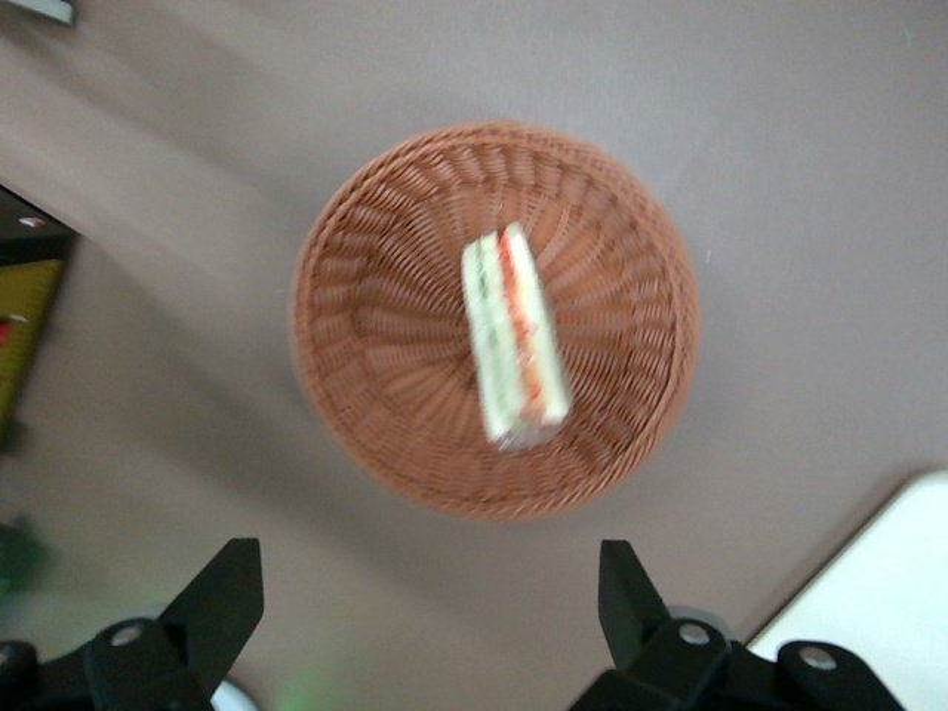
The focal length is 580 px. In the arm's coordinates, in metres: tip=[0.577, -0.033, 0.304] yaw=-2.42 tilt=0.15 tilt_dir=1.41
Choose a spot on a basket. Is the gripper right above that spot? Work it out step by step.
Basket: at (379, 325)
Where the gripper would land: (496, 360)
Offset right in the image ~ -0.101 m
Offset up in the image ~ 0.003 m
Image right, in the arm's axes = (cos(yaw), sin(yaw)) = (cos(-2.42), sin(-2.42)) = (-0.751, -0.661)
Image up, in the arm's axes = (-sin(yaw), cos(yaw)) = (0.661, -0.751)
Move = offset right * image right + offset up * image up = -0.101 * (-0.751, -0.661) + 0.003 * (0.661, -0.751) = (0.078, 0.065) m
Goal = tip + move = (0.577, -0.033) + (0.078, 0.065) = (0.655, 0.032) m
Distance to move = sqrt(0.078**2 + 0.065**2) = 0.102 m
Lined up (within 0.02 m)? 0.102 >= 0.02, so no
